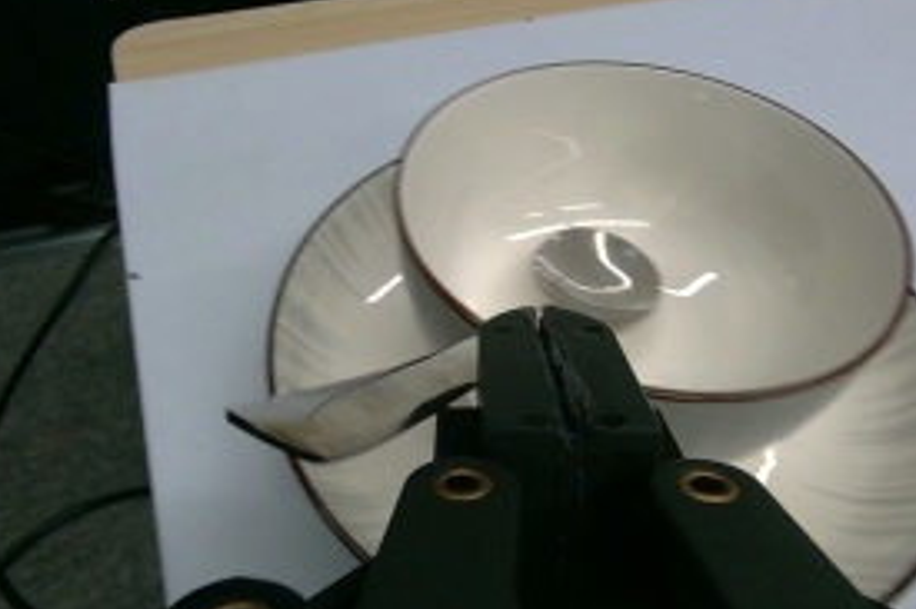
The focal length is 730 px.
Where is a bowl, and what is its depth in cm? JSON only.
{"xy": [634, 151], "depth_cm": 20.7}
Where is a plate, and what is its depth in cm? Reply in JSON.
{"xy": [851, 447], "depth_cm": 19.3}
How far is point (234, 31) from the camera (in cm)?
39.5
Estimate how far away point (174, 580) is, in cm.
17.9
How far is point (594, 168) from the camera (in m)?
0.209
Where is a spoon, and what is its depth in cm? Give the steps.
Location: (597, 274)
Edge pixels: (537, 274), (657, 274)
Apparent size = 657 - 537 = 120 px
Physical size ≈ 3.3 cm
Distance = focal length × physical size / apparent size = 730 × 3.3 / 120 = 20.1 cm
